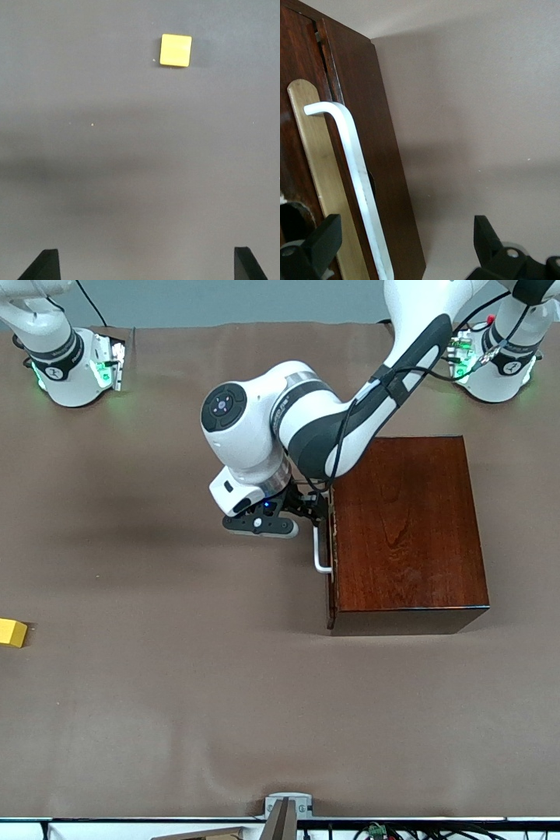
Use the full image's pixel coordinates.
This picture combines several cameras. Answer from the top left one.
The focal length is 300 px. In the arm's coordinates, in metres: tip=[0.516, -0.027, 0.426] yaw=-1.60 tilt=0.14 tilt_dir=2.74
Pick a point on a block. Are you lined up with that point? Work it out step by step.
Block: pixel (174, 50)
Where the gripper would land: (170, 122)
Error right in the picture ≈ 0.010 m
Error up in the picture ≈ 0.131 m
Picture right, in the arm's axes = (cos(yaw), sin(yaw)) = (cos(-1.60), sin(-1.60)) = (-0.029, -1.000)
Picture up, in the arm's axes = (-sin(yaw), cos(yaw)) = (1.000, -0.029)
Move = error right × picture right + error up × picture up = 0.010 × (-0.029, -1.000) + 0.131 × (1.000, -0.029) = (0.131, -0.014) m
New position = tip + move = (0.516, -0.027) + (0.131, -0.014) = (0.647, -0.041) m
Length of the move = √(0.131² + (-0.014)²) = 0.132 m
Lined up (within 0.02 m)? 0.132 ≥ 0.02, so no
